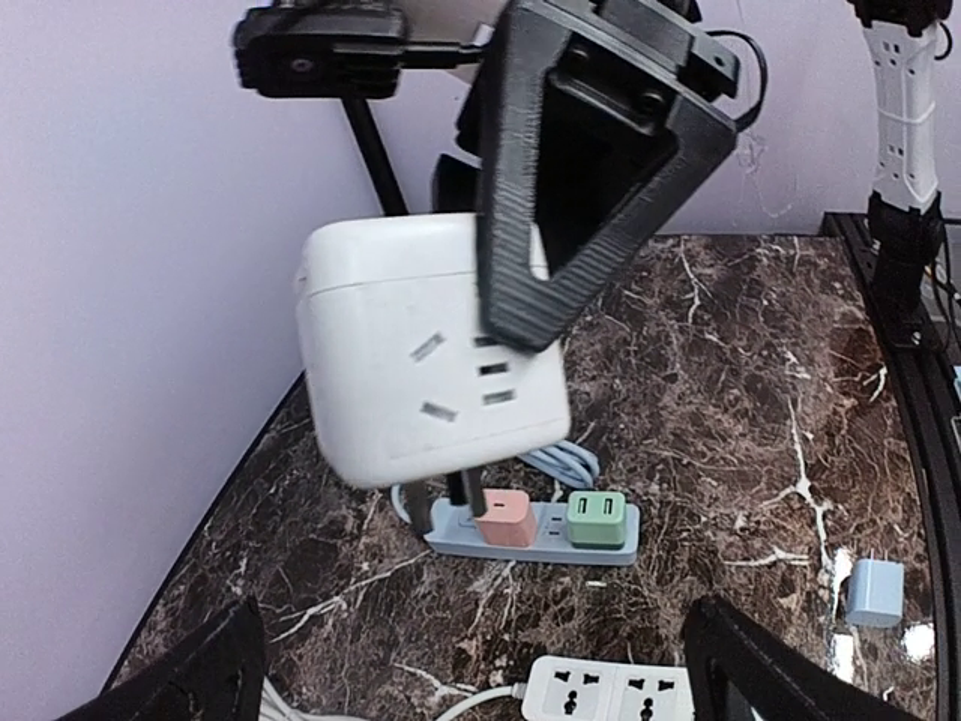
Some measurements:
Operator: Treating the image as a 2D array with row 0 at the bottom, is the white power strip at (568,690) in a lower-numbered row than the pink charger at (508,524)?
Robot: Yes
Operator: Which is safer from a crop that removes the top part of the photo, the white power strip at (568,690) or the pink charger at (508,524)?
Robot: The white power strip
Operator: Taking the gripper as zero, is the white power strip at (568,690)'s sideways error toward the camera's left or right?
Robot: Right
